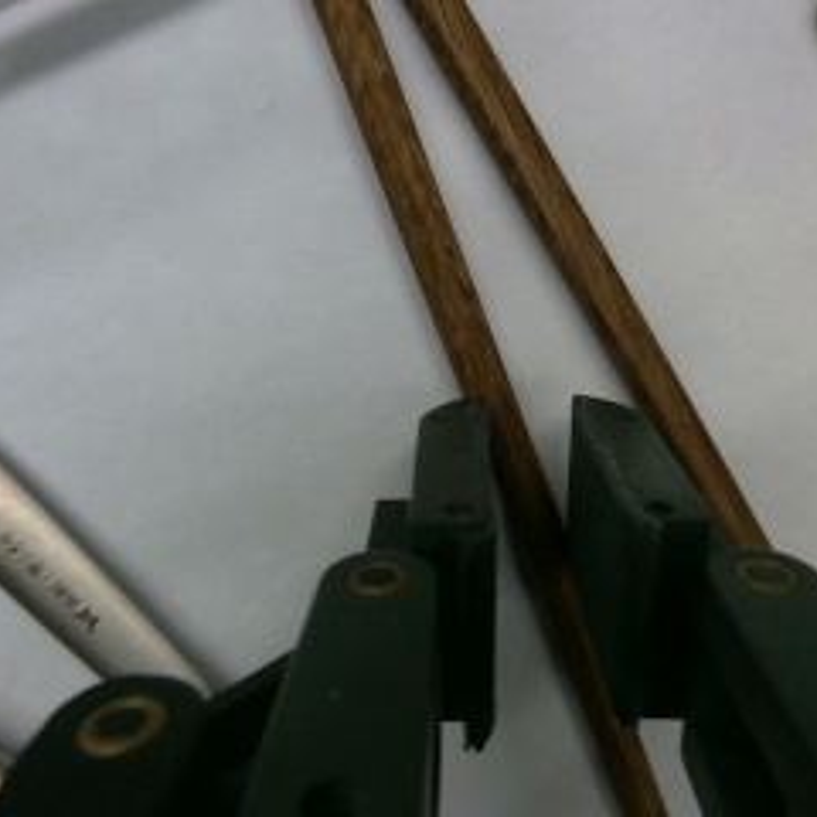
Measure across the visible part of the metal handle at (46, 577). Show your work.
True size ≈ 1.2 cm
Endpoints: (22, 601), (80, 544)
Apparent size = √((80 − 22)² + (601 − 544)²) = 81 px
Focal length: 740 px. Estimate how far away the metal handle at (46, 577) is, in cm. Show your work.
Distance from the camera = focal length × true size ÷ apparent size = 740 × 1.2 ÷ 81 = 11.0 cm
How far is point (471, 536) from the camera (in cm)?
7.0
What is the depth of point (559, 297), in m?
0.112
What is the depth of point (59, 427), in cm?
10.8
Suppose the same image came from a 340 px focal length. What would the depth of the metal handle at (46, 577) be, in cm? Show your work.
Distance from the camera = focal length × true size ÷ apparent size = 340 × 1.2 ÷ 81 = 5.0 cm
